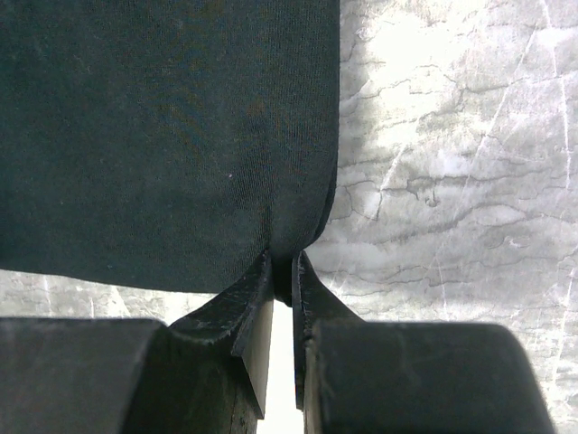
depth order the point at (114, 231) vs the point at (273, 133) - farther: the point at (114, 231)
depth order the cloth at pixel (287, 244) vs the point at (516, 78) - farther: the cloth at pixel (287, 244)
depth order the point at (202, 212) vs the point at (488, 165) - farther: the point at (202, 212)
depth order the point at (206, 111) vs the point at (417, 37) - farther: the point at (206, 111)
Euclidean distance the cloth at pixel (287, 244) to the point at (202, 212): 4 cm
